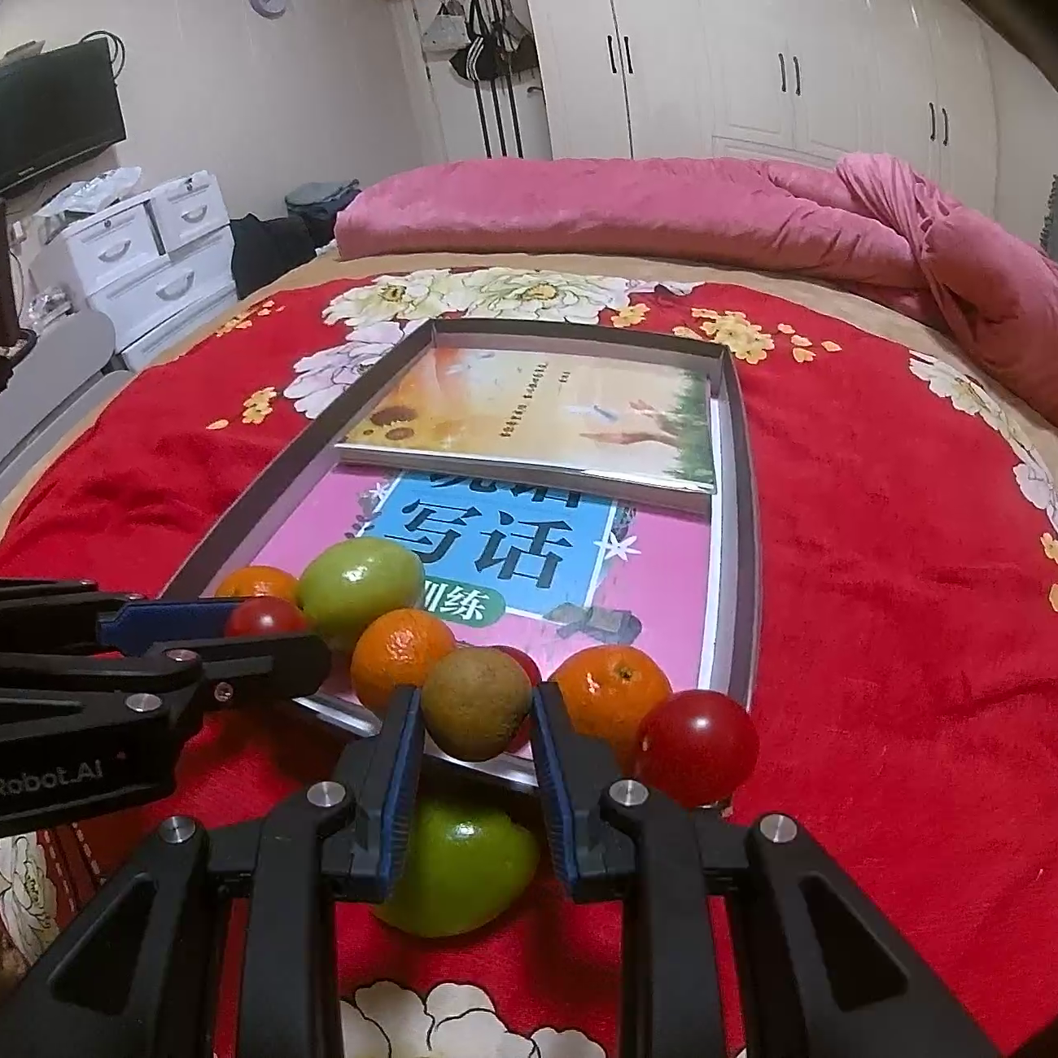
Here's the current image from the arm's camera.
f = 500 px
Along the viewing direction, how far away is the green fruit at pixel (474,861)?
About 11.4 centimetres from the camera.

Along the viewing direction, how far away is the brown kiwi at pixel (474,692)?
About 10.7 centimetres from the camera.

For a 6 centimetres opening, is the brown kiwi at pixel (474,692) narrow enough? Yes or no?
yes

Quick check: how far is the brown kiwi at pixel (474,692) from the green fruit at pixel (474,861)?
Somewhere around 4.9 centimetres.

